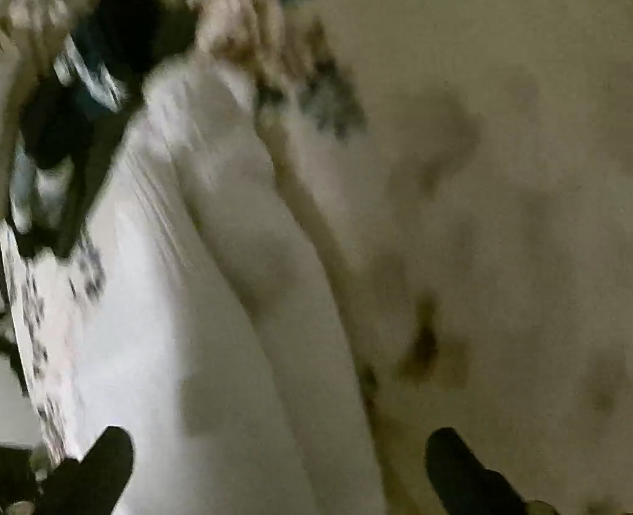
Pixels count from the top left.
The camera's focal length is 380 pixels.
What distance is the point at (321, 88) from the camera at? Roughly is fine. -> 5 inches
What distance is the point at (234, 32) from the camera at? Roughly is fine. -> 6 inches
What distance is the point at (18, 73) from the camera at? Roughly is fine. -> 7 inches
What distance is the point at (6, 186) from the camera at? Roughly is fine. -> 9 inches
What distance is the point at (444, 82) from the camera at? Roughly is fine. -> 4 inches
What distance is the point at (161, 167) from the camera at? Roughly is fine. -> 8 inches
